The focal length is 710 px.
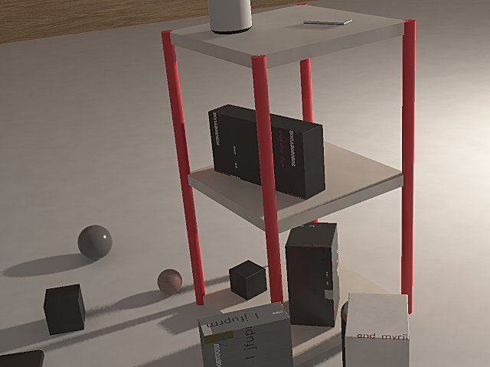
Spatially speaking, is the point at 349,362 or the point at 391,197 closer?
the point at 349,362

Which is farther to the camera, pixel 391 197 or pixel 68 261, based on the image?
pixel 391 197

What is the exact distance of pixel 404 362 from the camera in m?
0.728

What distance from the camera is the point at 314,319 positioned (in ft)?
3.242

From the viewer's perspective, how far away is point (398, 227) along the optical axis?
127.4cm

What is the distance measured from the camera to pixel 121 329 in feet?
3.450

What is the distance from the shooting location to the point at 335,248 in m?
0.987

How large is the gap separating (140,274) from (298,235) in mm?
346

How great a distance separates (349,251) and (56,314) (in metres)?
0.492

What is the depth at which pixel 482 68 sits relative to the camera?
7.141 feet

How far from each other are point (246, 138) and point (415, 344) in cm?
36.1

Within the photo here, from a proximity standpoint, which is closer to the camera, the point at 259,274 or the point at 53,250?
the point at 259,274

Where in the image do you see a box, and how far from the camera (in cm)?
(288, 150), 88.8 cm

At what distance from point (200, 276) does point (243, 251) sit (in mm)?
181

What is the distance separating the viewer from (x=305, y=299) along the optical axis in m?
0.978

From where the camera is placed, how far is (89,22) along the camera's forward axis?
327.5 cm

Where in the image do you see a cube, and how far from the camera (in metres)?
[64,309], 1.041 metres

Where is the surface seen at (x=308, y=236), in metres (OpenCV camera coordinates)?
(0.087, 0.073, 0.969)

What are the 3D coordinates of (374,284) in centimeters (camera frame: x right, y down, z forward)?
(19.6, 15.3, 108.0)
